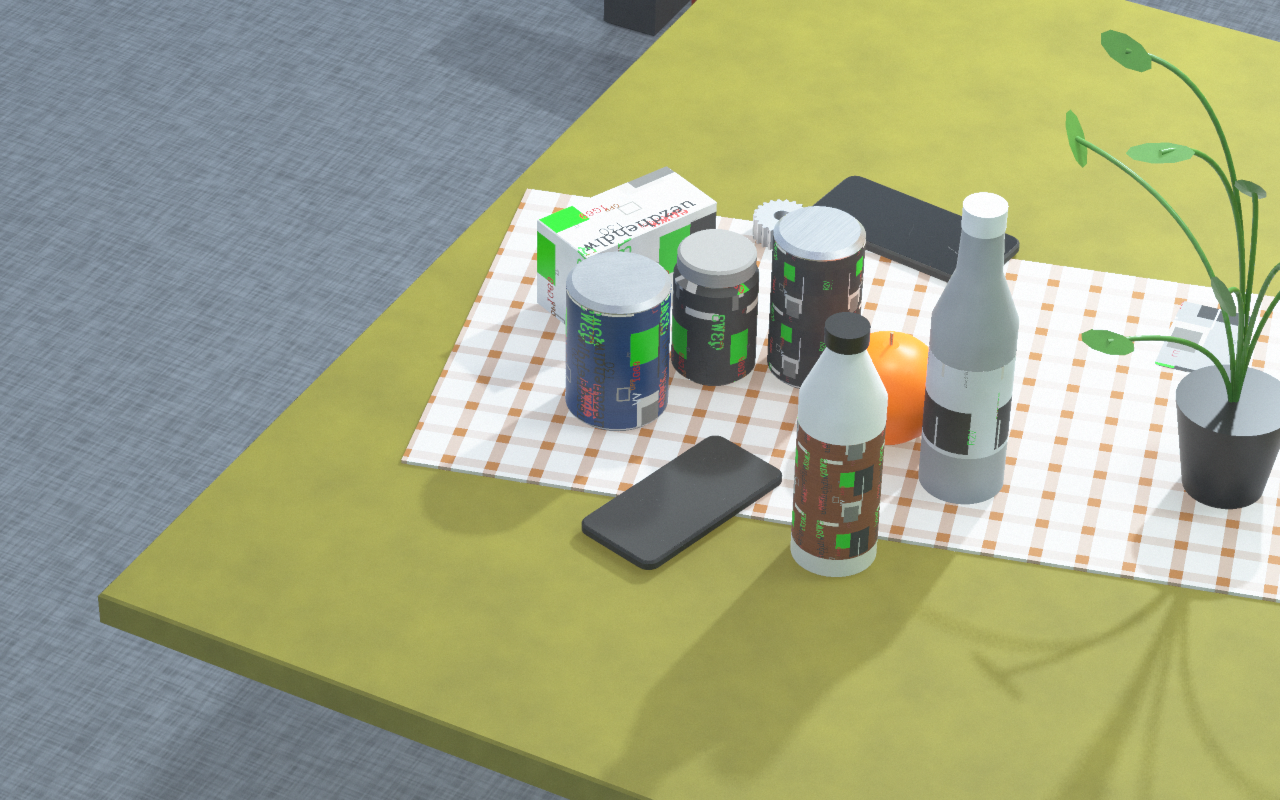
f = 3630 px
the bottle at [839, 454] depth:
2.40 m.
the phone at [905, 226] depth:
2.79 m.
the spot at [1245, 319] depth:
2.46 m.
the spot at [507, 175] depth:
4.21 m.
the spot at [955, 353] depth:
2.45 m.
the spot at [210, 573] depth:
2.46 m.
